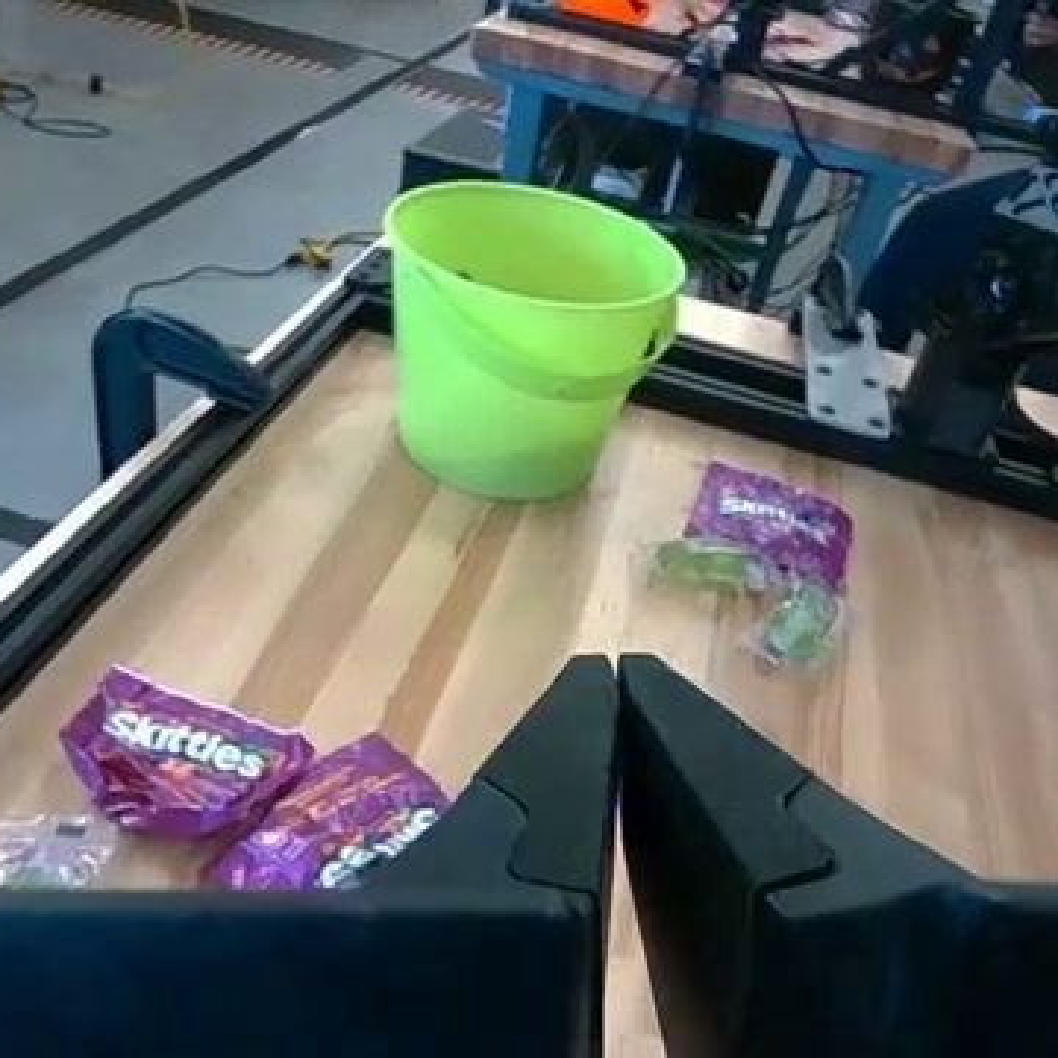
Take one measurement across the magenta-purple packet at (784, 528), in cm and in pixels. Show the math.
Actual size ≈ 8.3 cm
Opposite edges: (696, 496), (848, 552)
Apparent size = √((848 − 696)² + (552 − 496)²) = 162 px
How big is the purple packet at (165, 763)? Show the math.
Actual size ≈ 7.3 cm
Opposite edges: (65, 726), (269, 802)
Apparent size = √((269 − 65)² + (802 − 726)²) = 218 px
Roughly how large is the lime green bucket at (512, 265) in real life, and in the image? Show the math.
Actual size ≈ 12.7 cm
Opposite edges: (398, 340), (668, 340)
Apparent size = 668 − 398 = 270 px
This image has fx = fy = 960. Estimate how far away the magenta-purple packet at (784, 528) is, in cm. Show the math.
Depth = focal length × actual size ÷ apparent size = 960 × 8.3 ÷ 162 = 49.2 cm
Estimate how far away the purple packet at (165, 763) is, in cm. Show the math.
Depth = focal length × actual size ÷ apparent size = 960 × 7.3 ÷ 218 = 32.1 cm
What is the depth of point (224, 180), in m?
3.071
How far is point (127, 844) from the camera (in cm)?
30.1
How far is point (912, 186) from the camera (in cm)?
146.9
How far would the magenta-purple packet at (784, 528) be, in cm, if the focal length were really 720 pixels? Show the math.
Depth = focal length × actual size ÷ apparent size = 720 × 8.3 ÷ 162 = 36.9 cm
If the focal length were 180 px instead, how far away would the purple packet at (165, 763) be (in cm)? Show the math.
Depth = focal length × actual size ÷ apparent size = 180 × 7.3 ÷ 218 = 6.0 cm
